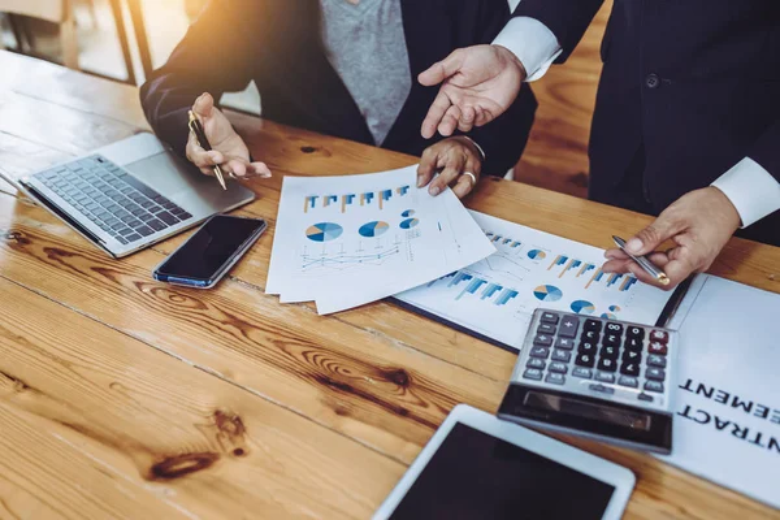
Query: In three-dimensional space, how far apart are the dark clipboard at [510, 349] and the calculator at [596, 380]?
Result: approximately 10.0 cm
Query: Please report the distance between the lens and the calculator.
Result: approximately 83.0 cm
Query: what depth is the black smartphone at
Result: approximately 104.2 cm
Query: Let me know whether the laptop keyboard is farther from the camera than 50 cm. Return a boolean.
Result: true
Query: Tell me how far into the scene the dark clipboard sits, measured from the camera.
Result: approximately 90.3 cm
